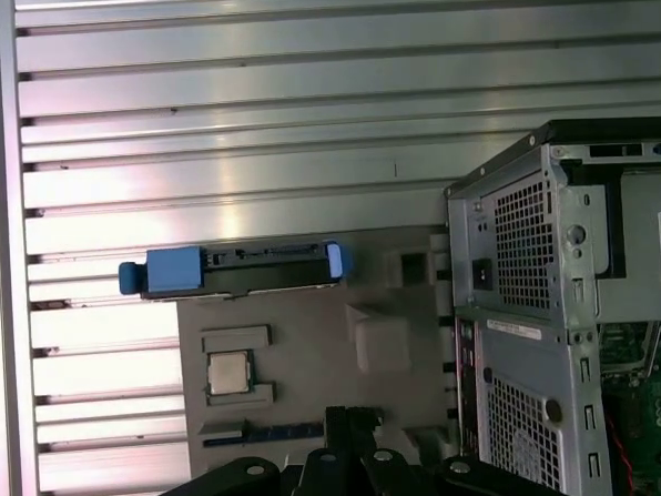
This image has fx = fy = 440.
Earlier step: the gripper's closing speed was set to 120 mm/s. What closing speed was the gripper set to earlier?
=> The gripper's closing speed was set to 120 mm/s.
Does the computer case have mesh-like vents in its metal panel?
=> Yes, it does.
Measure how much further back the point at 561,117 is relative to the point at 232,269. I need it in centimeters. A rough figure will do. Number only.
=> 18
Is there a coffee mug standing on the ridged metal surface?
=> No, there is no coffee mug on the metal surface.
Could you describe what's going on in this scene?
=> A camera looks down on a ridged metal work surface with an open computer case on the right. A gray tray beside it holds a square silver chip and a dark part with blue ends lies across its upper edge. Black gripper fingers reach in from the bottom.
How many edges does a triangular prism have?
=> Nine edges
